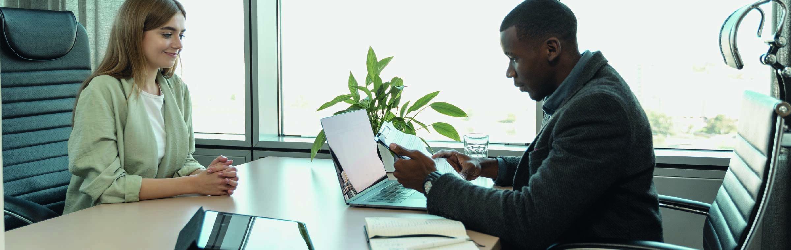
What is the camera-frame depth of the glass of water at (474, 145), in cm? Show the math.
Edge pixels: (463, 142), (489, 142)
Real span across the view ≈ 8.8 cm
Span in the image = 489 − 463 = 26 px
Focal length ≈ 530 px
Distance from the camera = focal length × real span ÷ span in the image = 530 × 8.8 ÷ 26 = 179.4 cm
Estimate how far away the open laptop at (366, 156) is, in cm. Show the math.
Edge pixels: (321, 119), (426, 208)
Real span across the view ≈ 37.2 cm
Span in the image = √((426 − 321)² + (208 − 119)²) = 138 px
Distance from the camera = focal length × real span ÷ span in the image = 530 × 37.2 ÷ 138 = 142.9 cm
